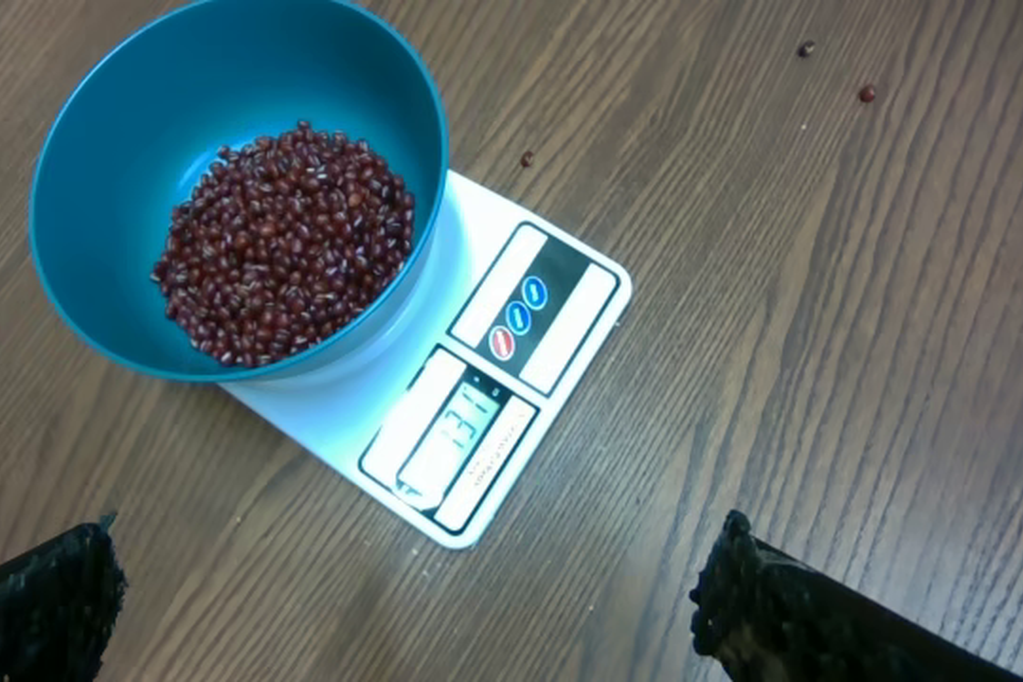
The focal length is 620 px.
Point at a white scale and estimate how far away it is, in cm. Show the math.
Pixel: (425, 413)
Edge pixels: (343, 474), (529, 213)
Apparent size = √((529 − 343)² + (474 − 213)²) = 320 px
Real size ≈ 15.0 cm
Distance from the camera = focal length × real size / apparent size = 620 × 15.0 / 320 = 29.1 cm
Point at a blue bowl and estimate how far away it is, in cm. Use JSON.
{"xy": [235, 67], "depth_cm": 28.3}
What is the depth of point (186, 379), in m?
0.208
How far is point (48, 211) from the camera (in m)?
0.243
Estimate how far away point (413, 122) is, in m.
0.256
